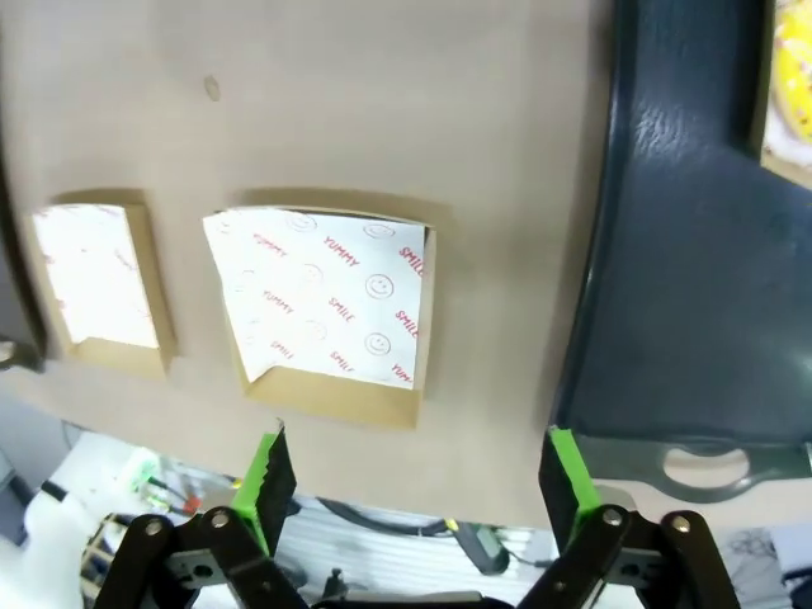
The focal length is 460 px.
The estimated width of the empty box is five inches.
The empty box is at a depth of twelve inches.
